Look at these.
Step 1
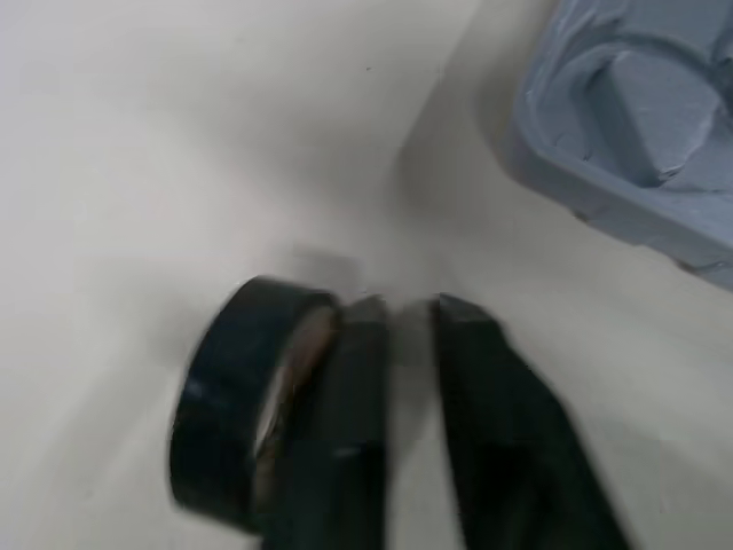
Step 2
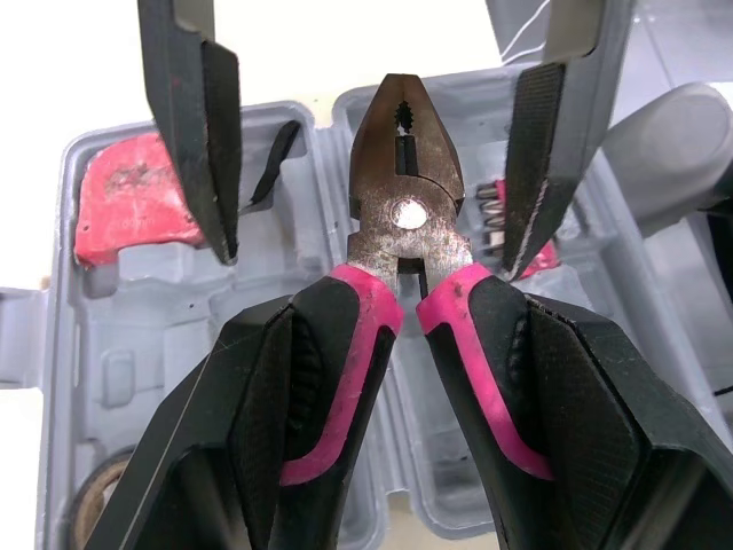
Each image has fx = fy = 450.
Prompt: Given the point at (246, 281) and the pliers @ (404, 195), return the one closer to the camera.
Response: The pliers @ (404, 195).

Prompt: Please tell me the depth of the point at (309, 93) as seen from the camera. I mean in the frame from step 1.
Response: Roughly 0.111 meters.

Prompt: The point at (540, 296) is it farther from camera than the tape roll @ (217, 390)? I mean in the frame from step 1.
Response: Yes.

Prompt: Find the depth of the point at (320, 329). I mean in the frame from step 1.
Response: Roughly 0.084 meters.

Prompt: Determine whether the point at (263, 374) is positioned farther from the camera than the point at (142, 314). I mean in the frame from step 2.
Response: No.

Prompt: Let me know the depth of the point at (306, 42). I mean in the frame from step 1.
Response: Roughly 0.114 meters.

